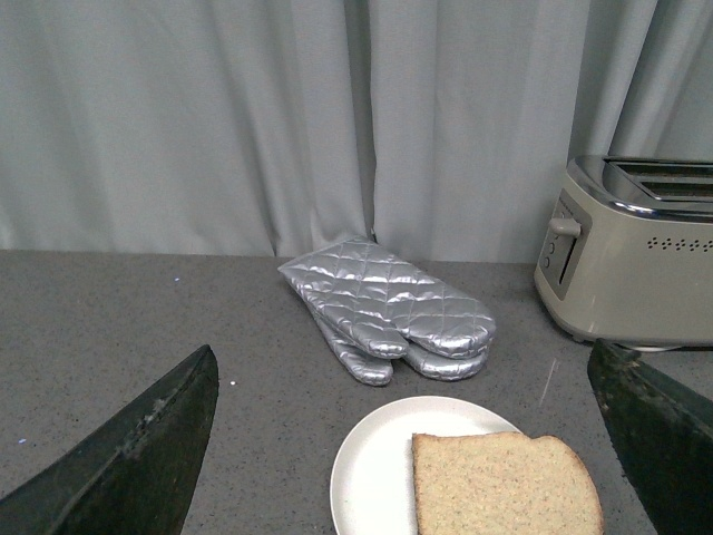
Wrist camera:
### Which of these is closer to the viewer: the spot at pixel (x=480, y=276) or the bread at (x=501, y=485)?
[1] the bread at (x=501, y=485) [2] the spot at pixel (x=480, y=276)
1

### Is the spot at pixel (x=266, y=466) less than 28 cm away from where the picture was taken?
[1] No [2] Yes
1

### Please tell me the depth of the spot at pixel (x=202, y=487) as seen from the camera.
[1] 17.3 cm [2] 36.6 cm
2

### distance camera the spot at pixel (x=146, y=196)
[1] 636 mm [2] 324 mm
1

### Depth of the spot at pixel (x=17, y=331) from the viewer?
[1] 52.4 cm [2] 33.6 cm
1

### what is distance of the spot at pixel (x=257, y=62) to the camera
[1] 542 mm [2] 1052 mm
1

